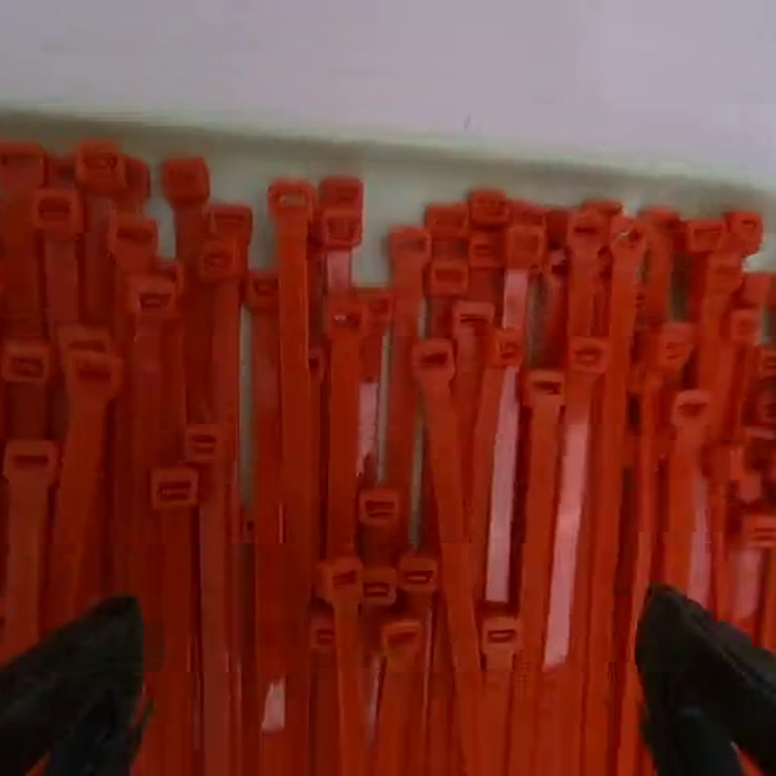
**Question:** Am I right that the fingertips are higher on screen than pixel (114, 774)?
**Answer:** yes

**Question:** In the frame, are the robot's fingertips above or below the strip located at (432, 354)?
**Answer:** below

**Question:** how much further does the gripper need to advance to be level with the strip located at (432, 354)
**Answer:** ~0.059 metres

